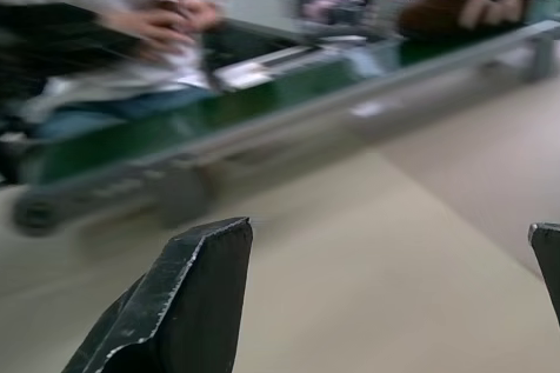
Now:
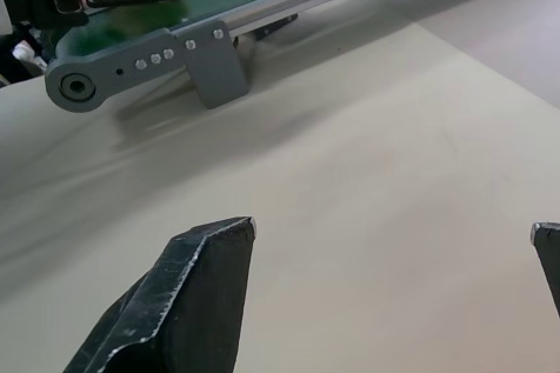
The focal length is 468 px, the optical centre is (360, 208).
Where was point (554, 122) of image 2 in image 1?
[495, 261]
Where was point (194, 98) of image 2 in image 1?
[157, 217]
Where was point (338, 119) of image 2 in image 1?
[291, 248]
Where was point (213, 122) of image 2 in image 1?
hidden
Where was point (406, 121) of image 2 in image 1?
[356, 254]
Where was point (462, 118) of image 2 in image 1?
[410, 252]
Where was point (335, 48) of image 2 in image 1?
[298, 171]
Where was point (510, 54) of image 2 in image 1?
[460, 185]
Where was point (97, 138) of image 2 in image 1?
[54, 257]
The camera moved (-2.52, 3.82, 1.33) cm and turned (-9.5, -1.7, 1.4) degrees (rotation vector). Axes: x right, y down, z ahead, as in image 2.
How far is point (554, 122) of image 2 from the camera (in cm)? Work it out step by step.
Match in image 1: (495, 261)
Lens distortion: small
Corrected for the turn = (495, 261) rotated by (9.5, 1.7, -1.4) degrees = (510, 180)
Shift in y = 180 - 122 = 58 px
Pixels from centre = 180 - 208 = -28 px
Depth = (focal length · move down - pixels from centre · move ahead) / shift = (468 · 3.82 - (-28) · 1.33) / 58 = (1787.76 - (-37.24)) / 58 = 1825 / 58 = 31.5 cm
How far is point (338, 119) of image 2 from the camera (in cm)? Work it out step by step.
Match in image 1: (291, 248)
Lens distortion: small
Corrected for the turn = (291, 248) rotated by (9.5, 1.7, -1.4) degrees = (305, 172)
Shift in y = 172 - 119 = 53 px
Pixels from centre = 172 - 208 = -36 px
Depth = (focal length · move down - pixels from centre · move ahead) / shift = (468 · 3.82 - (-36) · 1.33) / 53 = (1787.76 - (-47.88)) / 53 = 1835.64 / 53 = 34.6 cm
